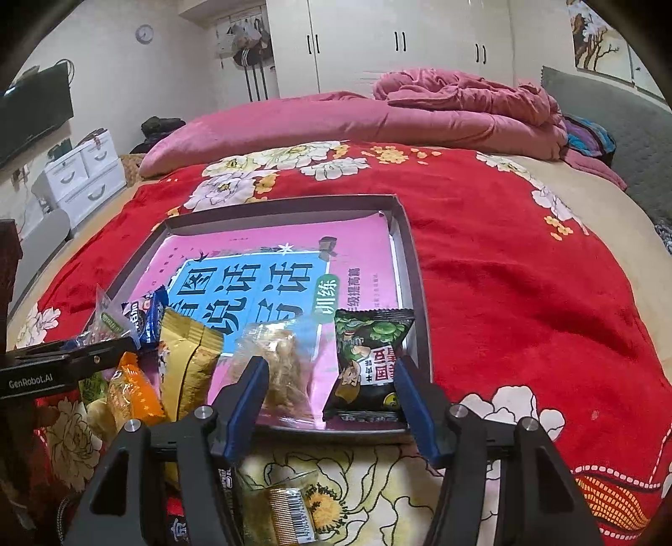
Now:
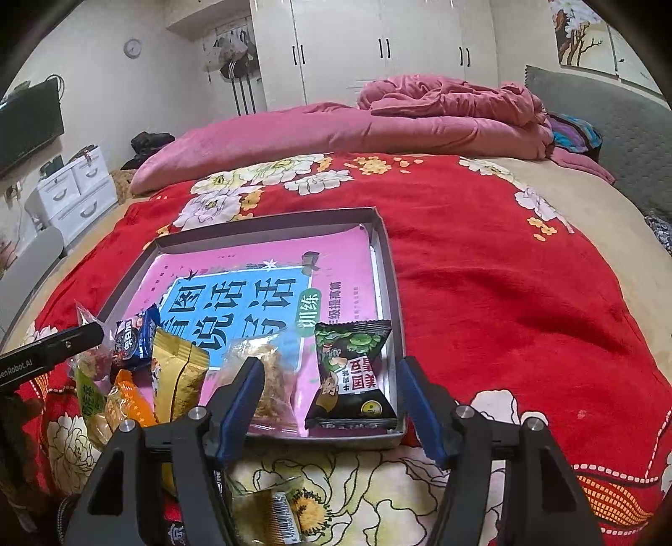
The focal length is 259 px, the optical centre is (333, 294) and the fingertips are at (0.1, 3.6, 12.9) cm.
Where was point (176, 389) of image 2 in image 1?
[185, 375]
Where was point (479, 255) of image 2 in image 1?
[498, 250]
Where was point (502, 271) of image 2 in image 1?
[520, 267]
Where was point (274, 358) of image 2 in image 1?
[291, 345]
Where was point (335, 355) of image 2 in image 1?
[358, 344]
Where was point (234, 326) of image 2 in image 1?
[248, 310]
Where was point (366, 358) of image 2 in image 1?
[391, 348]
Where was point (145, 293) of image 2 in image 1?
[152, 274]
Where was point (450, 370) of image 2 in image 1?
[469, 364]
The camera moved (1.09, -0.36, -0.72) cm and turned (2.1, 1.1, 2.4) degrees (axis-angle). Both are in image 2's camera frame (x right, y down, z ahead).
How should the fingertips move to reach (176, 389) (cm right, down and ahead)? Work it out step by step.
Same point in image 1: (185, 375)
Lens distortion: too large to triangulate
Depth ≈ 10.1 cm
Right of the camera ≈ -7.5 cm
Down from the camera ≈ 4.6 cm
Offset = (right, down, depth) − fingertips = (-7.5, 4.6, 10.1) − (0.1, 3.6, 12.9) = (-7.6, 1.0, -2.8) cm
Is that point where the fingertips would close? no
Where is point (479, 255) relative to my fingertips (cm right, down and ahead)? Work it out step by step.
Same point in image 1: (498, 250)
Lens distortion: too large to triangulate
Depth ≈ 22.2 cm
Right of the camera ≈ 14.4 cm
Down from the camera ≈ -3.8 cm
Offset = (right, down, depth) − fingertips = (14.4, -3.8, 22.2) − (0.1, 3.6, 12.9) = (14.3, -7.4, 9.3) cm
Is that point where the fingertips would close? no
